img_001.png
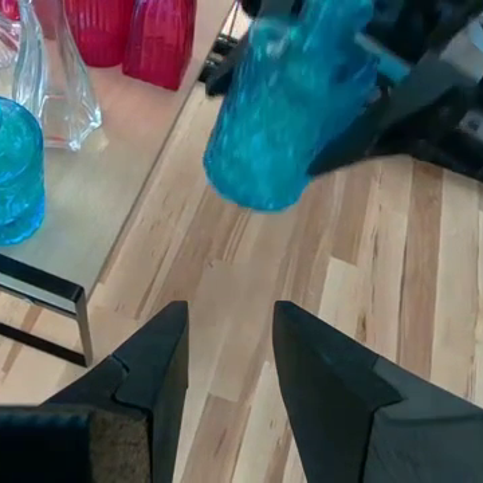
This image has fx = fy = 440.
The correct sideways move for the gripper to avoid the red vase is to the right.
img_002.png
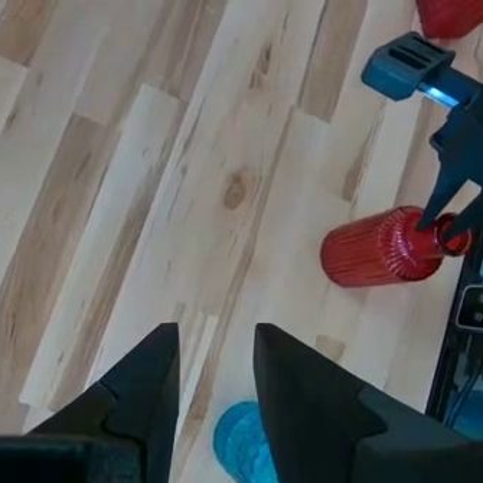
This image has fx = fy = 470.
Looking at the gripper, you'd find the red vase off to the right in this shot.
